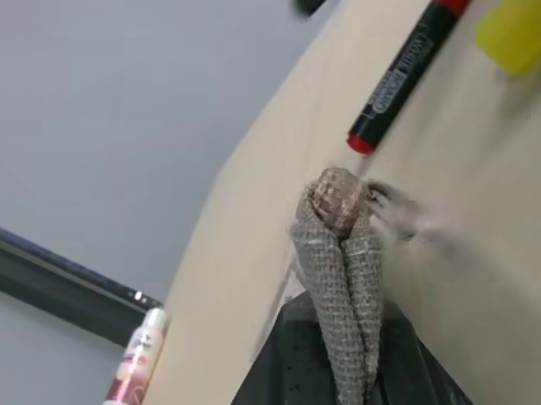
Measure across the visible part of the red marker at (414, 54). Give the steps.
Real span ≈ 1.5 cm
Edges: (403, 47), (429, 64)
Apparent span = √((429 - 403)² + (64 - 47)²) = 31 px
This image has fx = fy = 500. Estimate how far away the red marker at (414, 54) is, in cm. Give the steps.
Depth = focal length × real span / apparent span = 500 × 1.5 / 31 = 24.2 cm
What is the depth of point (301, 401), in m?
0.06
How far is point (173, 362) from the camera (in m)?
0.46
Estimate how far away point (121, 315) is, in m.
0.84
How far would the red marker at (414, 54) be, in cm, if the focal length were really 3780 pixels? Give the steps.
Depth = focal length × real span / apparent span = 3780 × 1.5 / 31 = 182.9 cm
